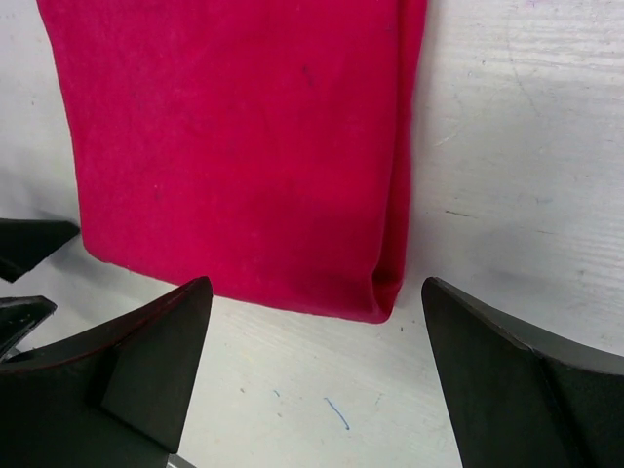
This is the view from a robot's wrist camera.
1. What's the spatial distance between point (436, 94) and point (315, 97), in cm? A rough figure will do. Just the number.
5
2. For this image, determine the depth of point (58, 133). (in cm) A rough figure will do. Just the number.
28
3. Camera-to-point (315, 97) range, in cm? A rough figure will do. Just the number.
16
